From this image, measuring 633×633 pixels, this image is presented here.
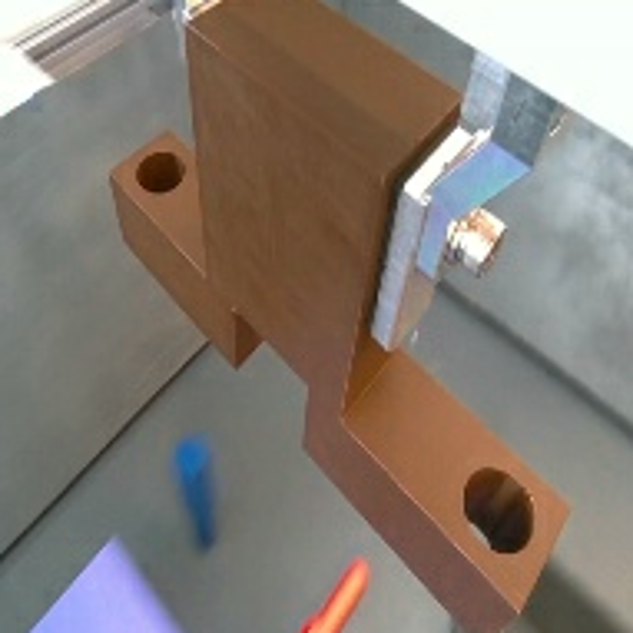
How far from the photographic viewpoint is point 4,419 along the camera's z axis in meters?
0.371

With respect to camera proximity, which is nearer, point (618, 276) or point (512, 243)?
point (618, 276)

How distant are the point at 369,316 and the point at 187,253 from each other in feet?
0.281

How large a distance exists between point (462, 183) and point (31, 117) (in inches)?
15.35

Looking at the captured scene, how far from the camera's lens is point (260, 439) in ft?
1.447

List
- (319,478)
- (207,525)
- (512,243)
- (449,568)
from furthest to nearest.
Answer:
(512,243), (319,478), (207,525), (449,568)

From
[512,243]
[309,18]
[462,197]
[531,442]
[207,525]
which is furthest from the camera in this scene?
[512,243]

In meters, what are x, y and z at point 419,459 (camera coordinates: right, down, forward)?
(0.031, 0.033, 0.160)

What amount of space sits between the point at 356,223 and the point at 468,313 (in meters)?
0.431

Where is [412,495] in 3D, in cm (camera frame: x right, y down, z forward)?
(2.8, 3.9, 15.3)

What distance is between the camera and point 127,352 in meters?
0.432

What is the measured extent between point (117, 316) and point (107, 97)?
13.9cm

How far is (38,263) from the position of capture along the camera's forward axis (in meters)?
0.388

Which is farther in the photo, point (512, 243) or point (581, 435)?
point (512, 243)

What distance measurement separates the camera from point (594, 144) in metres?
0.481

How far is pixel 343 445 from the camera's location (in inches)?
6.60

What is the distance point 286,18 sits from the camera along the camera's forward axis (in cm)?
13.4

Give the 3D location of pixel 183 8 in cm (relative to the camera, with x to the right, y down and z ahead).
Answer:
(-3.5, -6.1, 13.4)

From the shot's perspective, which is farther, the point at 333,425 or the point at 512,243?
the point at 512,243

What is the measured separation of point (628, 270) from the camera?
0.466m

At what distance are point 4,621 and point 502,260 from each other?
0.478 meters

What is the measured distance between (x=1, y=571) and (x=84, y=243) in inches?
7.91

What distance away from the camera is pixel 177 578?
37.9 centimetres
